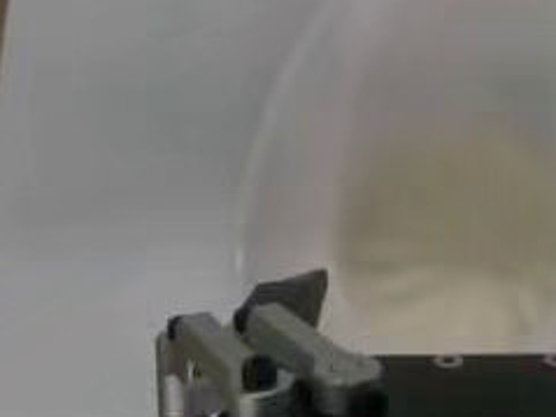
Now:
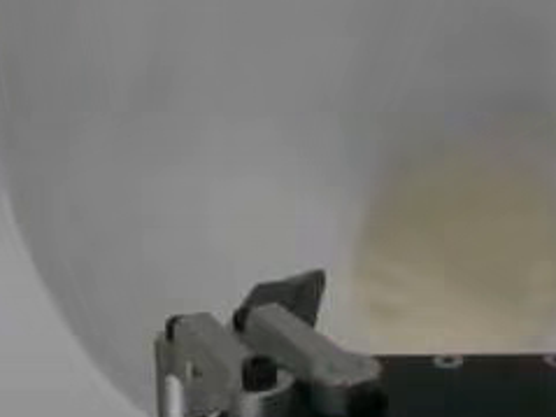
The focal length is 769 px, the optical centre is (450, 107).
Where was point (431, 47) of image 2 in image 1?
out of view
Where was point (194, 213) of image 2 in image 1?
hidden
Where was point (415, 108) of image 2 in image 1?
out of view
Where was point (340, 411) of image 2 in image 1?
on the gripper
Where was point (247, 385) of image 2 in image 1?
on the gripper
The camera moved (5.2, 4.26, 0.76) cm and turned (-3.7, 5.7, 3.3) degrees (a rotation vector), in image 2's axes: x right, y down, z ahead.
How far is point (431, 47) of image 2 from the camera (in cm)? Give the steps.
Same point in image 1: out of view, so can't triangulate
Depth by eye ≈ 27.7 cm
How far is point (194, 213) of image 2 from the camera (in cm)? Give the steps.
Same point in image 1: hidden, so can't triangulate
Depth by eye ≈ 26.4 cm
